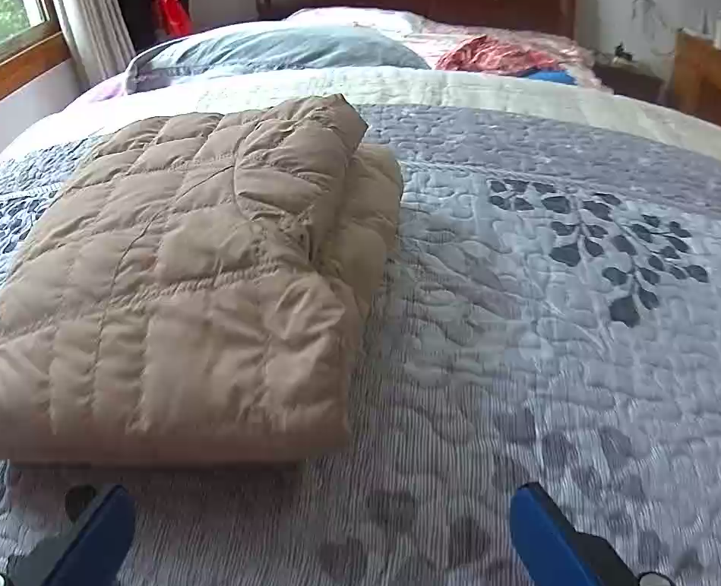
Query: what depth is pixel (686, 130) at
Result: 58.6 cm
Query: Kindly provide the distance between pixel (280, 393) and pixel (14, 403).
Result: 14.2 cm
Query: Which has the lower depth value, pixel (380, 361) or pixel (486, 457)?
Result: Pixel (486, 457)
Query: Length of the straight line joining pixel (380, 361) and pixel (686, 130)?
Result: 69.3 cm
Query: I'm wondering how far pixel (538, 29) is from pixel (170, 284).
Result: 280.2 cm
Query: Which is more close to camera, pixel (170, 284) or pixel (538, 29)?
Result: Pixel (170, 284)
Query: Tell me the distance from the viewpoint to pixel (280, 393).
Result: 18.2 cm
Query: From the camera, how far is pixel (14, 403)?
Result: 18.1 cm
